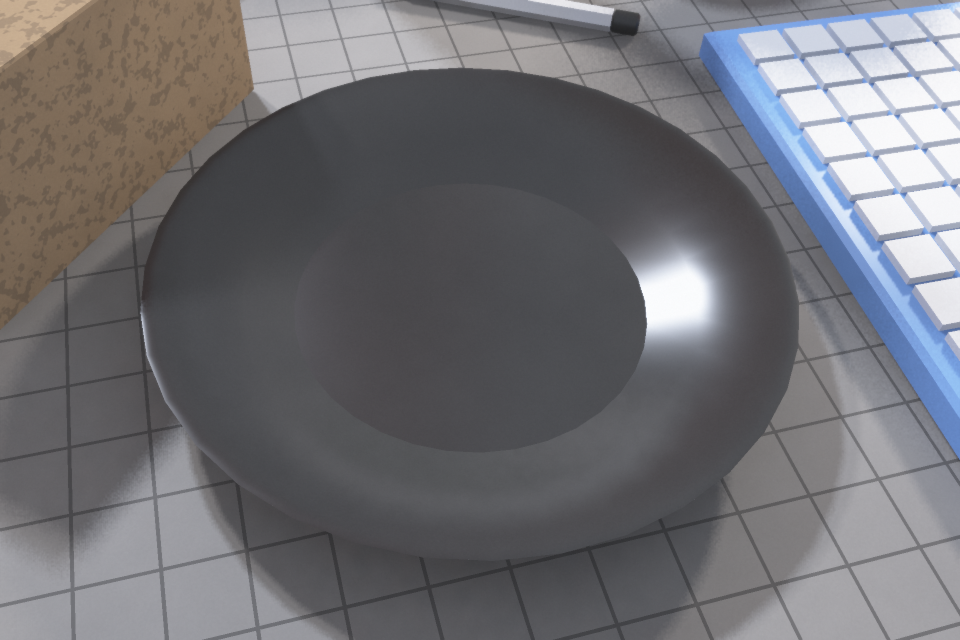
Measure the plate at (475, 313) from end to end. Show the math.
Actual size ≈ 18.7 cm
Edge pixels: (142, 297), (798, 330)
Size in the image = √((798 − 142)² + (330 − 297)²) = 657 px
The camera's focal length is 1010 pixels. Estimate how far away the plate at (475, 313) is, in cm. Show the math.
Distance = focal length × actual size / size in the image = 1010 × 18.7 / 657 = 28.7 cm
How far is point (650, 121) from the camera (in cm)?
34.6
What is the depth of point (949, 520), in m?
0.275
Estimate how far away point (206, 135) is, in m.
0.365
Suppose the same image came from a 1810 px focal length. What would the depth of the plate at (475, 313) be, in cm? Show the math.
Distance = focal length × actual size / size in the image = 1810 × 18.7 / 657 = 51.5 cm
